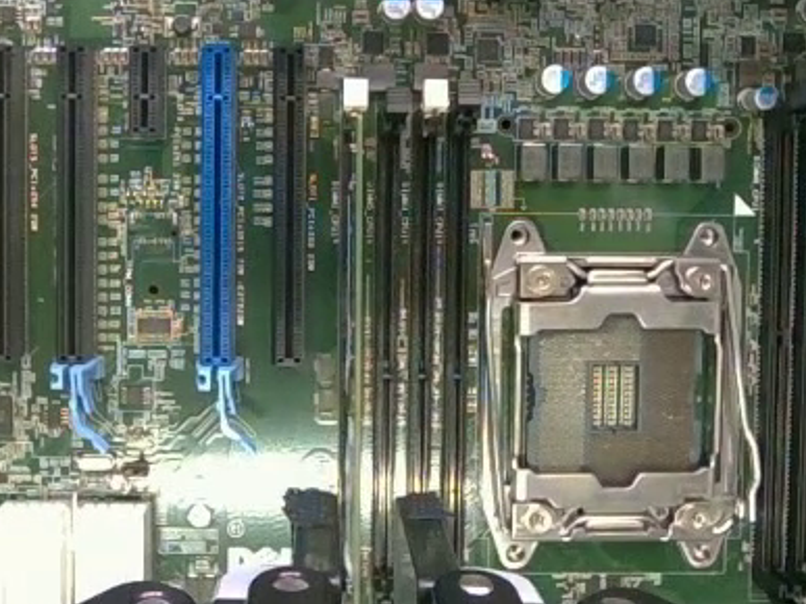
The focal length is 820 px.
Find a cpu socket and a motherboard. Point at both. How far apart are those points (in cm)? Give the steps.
Cpu socket: at (615, 428), depth: about 24.3 cm
Motherboard: at (371, 198), depth: about 24.2 cm
Difference across the image: about 9.9 cm
Depth difference = 24.3 - 24.2 = 0.1 cm
Distance = sqrt(difference across the image^2 + depth difference^2) = sqrt(9.9^2 + 0.1^2) = 9.9 cm
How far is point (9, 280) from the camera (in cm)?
23.9
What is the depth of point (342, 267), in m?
0.243
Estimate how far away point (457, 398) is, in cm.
24.3
